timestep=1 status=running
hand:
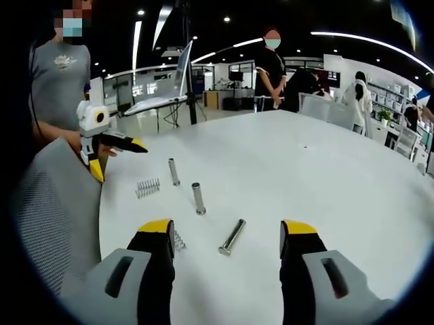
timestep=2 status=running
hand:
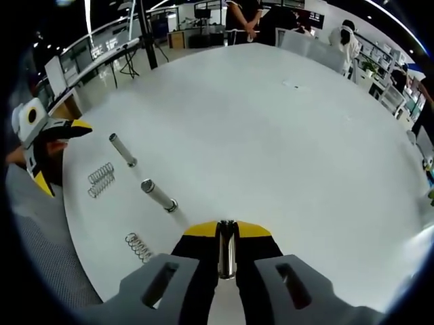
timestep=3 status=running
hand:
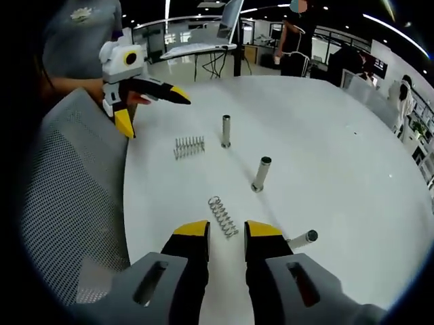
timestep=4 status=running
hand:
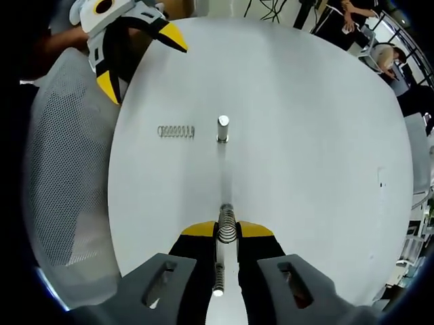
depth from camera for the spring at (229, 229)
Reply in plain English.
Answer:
The camera is separated from the spring at (229, 229) by 104 mm.
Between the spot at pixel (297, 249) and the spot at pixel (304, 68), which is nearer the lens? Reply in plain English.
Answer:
The spot at pixel (304, 68) and the spot at pixel (297, 249) differ in depth, and the closer of them is the spot at pixel (297, 249).
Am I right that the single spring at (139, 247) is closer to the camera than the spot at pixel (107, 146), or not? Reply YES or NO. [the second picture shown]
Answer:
YES
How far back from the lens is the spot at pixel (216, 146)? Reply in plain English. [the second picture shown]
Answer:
In camera coordinates, the spot at pixel (216, 146) has a depth of 199 mm.
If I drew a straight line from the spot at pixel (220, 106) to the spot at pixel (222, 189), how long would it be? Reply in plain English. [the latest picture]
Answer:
The straight-line distance between the spot at pixel (220, 106) and the spot at pixel (222, 189) is 119 mm.
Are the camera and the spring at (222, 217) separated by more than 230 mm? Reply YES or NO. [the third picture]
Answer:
NO
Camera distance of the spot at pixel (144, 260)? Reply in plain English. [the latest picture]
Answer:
The spot at pixel (144, 260) sits 159 mm from the camera.
